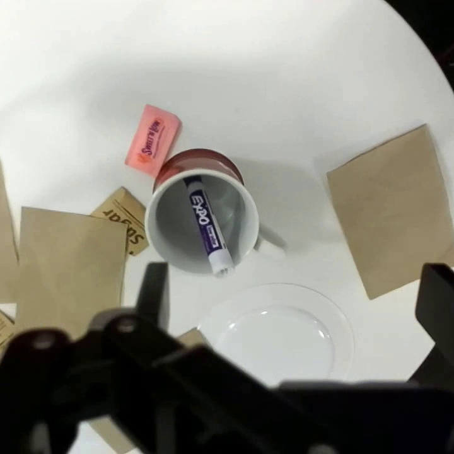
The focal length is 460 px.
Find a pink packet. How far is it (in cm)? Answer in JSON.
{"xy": [158, 127], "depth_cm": 42.7}
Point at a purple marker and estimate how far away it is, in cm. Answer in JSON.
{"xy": [219, 257], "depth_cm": 37.8}
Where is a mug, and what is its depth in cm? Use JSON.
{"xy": [172, 231], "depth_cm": 42.9}
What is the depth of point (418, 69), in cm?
42.5
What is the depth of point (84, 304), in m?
0.489
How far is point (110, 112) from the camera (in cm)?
42.6
